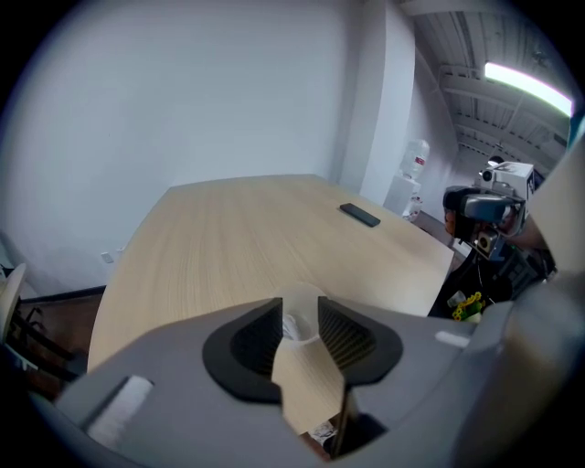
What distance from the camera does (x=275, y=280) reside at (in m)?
0.24

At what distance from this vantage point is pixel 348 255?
30.6cm

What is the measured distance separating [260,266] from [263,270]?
11 millimetres

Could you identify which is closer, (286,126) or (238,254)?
(238,254)

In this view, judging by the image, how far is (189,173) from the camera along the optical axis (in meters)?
0.63

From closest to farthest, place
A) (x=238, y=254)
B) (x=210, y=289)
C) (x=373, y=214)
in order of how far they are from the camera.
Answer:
(x=210, y=289), (x=238, y=254), (x=373, y=214)

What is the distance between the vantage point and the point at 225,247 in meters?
0.30

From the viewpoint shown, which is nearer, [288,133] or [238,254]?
[238,254]

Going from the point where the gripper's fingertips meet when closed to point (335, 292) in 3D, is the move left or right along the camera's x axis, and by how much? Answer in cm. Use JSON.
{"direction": "right", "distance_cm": 6.5}

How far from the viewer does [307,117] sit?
74.0cm

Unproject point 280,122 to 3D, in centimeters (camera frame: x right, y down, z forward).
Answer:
(-8.0, -66.2, 69.6)

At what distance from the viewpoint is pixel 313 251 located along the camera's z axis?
0.31 metres

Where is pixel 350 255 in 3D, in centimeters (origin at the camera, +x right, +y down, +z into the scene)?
(13.3, 5.4, 30.7)

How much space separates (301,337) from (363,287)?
0.15 meters

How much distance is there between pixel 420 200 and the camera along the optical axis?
6.635ft

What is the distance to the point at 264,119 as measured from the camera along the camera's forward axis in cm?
65.1

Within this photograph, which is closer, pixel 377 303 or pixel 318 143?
pixel 377 303

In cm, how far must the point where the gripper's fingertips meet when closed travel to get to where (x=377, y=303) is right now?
18.7

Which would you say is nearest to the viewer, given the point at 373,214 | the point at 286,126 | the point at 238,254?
the point at 238,254

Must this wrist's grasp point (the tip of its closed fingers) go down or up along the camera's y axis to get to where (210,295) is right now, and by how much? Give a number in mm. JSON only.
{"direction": "down", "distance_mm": 52}

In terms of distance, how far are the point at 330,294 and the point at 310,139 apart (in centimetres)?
97.4

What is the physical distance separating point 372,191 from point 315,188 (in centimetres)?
73.0

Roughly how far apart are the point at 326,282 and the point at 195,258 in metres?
0.28

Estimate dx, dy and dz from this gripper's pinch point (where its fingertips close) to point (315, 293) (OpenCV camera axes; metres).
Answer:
(0.030, 0.052, 0.113)

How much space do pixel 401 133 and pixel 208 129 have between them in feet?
4.82

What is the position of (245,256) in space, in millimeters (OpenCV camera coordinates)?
(-101, 50, 279)

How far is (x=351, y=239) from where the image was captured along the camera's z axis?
361mm
